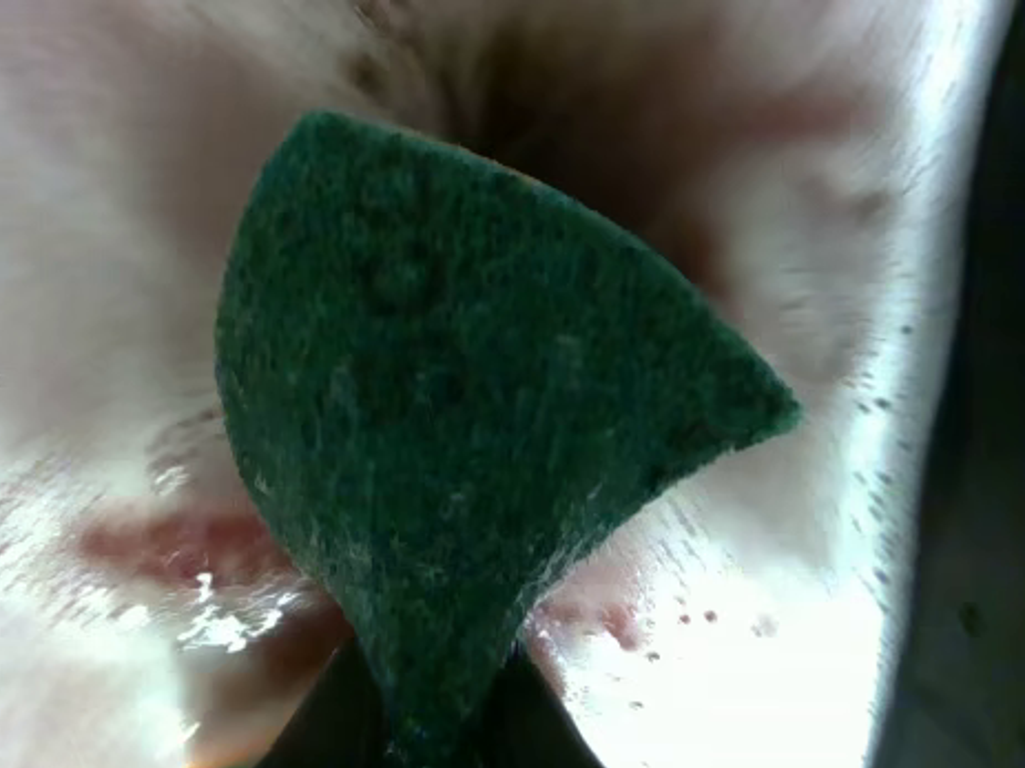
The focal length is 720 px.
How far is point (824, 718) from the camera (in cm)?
11.2
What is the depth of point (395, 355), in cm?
8.1
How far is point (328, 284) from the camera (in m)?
0.081
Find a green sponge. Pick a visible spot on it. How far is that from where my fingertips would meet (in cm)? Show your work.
Where the fingertips would meet: at (424, 653), depth ≈ 9.5 cm
Green sponge: at (485, 375), depth ≈ 8.2 cm
Ahead = object depth − fingertip depth = 8.2 − 9.5 = -1.3 cm
Right of the fingertips ≈ 0.7 cm
Down from the fingertips ≈ -3.6 cm
Distance = √(ahead² + right² + down²) = √((-1.3)² + 0.7² + (-3.6)²) = 3.9 cm
